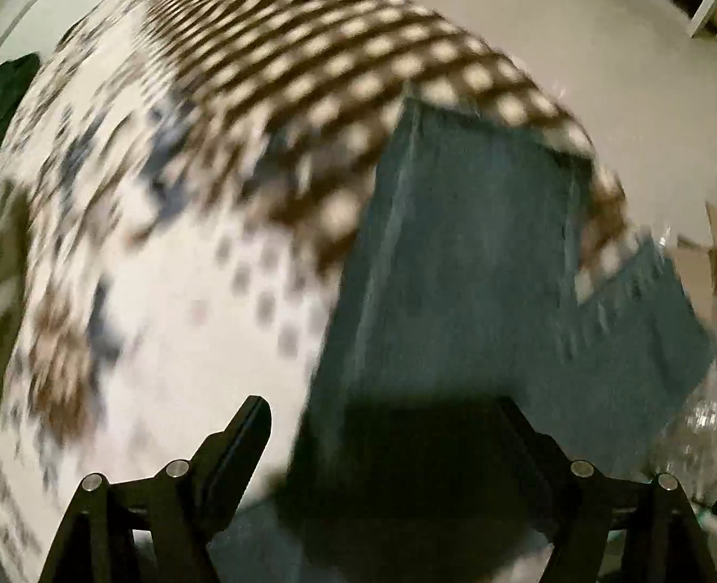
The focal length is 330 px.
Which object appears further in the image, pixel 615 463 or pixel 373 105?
pixel 373 105

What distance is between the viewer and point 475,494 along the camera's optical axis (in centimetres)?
11.6

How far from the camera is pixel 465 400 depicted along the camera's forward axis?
0.414 ft

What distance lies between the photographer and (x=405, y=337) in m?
0.14

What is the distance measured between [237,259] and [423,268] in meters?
0.09

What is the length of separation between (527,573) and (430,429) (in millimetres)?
102

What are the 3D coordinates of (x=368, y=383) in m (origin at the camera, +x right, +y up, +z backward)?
(0.004, -0.038, -0.132)

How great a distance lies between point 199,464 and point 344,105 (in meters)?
0.18

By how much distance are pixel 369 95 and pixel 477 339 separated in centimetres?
14.7

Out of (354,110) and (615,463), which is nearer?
(615,463)

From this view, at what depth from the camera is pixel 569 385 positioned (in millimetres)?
121

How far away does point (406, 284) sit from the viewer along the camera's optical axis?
0.14 metres

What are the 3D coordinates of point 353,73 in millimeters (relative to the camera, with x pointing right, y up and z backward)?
(-5, 136, -173)

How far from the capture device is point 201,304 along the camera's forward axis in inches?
5.91

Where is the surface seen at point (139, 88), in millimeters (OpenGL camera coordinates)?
(-199, 184, -203)

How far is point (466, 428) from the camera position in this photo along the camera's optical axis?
0.405ft

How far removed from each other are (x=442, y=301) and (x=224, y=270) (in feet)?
0.34

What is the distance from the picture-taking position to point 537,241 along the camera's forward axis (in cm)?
14.1

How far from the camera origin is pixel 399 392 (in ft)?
0.43

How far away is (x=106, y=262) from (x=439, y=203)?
7.92 inches
